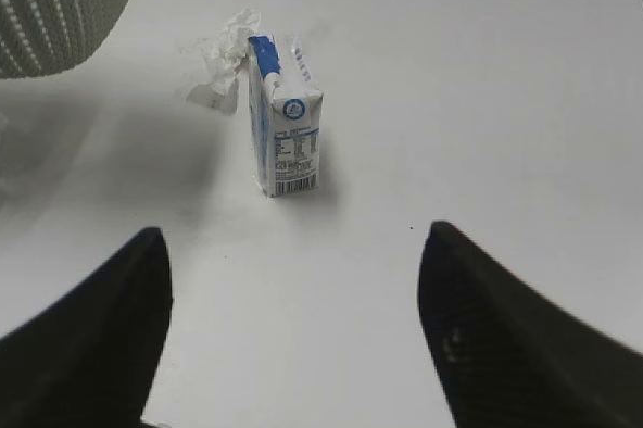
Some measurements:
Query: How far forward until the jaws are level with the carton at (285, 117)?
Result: 203 millimetres forward.
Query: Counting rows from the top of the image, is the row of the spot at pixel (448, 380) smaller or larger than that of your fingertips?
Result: Larger.
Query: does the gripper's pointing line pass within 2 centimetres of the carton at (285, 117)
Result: no
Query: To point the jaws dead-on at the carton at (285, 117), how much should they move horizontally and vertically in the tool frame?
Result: 5 millimetres left / 38 millimetres down.
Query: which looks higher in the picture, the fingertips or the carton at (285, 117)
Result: The carton at (285, 117).
